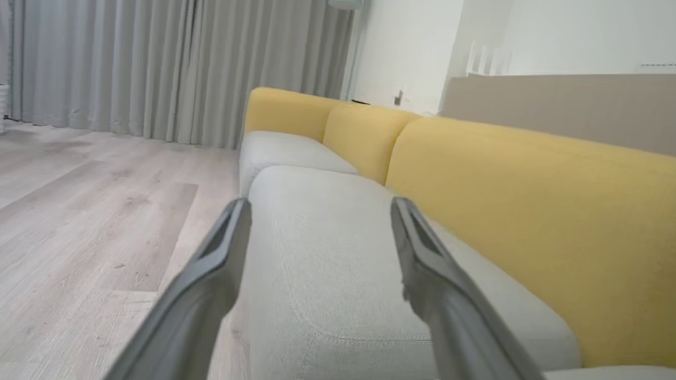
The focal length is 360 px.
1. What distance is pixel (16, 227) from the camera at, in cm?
That's 122.6 cm.
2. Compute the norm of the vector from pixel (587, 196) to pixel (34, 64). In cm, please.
Just about 387.7 cm.
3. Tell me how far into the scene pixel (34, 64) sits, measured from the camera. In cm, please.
Estimated at 278.9 cm.
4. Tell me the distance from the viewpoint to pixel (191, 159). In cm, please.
About 276.4 cm from the camera.
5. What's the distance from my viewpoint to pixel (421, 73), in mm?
It's 2070 mm away.
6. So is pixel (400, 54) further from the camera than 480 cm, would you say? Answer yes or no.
no
